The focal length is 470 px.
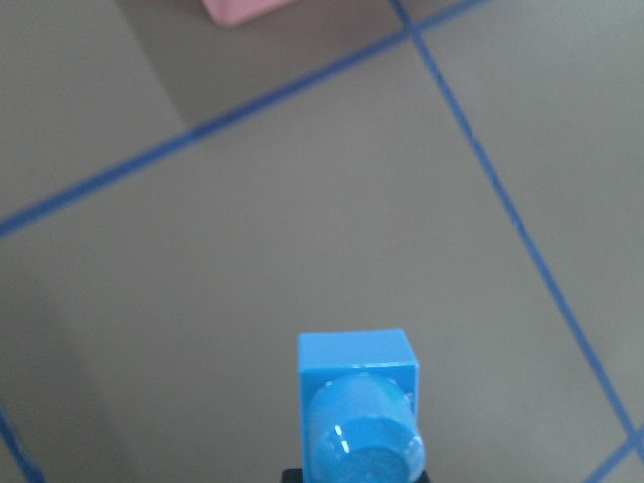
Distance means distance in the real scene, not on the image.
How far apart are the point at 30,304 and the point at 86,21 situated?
202mm

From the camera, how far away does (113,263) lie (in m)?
0.32

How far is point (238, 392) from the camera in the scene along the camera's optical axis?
0.33 metres

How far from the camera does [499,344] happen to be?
387 millimetres

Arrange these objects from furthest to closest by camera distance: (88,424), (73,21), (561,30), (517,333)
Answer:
1. (561,30)
2. (517,333)
3. (73,21)
4. (88,424)

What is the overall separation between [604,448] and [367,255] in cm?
26.8

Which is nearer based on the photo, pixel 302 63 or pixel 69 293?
pixel 69 293

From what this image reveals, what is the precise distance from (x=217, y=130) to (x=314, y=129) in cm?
7.4

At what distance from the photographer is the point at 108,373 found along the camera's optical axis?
0.31 metres

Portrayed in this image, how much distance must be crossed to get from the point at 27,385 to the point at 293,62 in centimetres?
29.6

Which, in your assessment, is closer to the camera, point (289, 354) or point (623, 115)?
point (289, 354)

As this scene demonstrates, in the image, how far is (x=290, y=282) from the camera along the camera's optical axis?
349 millimetres

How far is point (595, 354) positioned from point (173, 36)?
43.5 cm

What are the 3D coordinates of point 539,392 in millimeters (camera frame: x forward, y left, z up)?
(391, -182, -124)

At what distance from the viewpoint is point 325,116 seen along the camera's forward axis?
372 millimetres

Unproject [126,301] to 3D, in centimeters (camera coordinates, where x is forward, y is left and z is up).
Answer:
(31.9, 13.4, -3.9)

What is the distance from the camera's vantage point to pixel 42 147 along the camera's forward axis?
1.040ft

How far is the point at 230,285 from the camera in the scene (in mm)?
337

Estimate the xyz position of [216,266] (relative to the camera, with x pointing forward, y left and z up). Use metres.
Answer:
(0.337, 0.076, -0.016)

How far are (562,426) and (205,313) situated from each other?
12.18 inches

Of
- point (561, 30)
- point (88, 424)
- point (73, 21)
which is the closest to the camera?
point (88, 424)

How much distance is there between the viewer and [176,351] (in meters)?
0.32
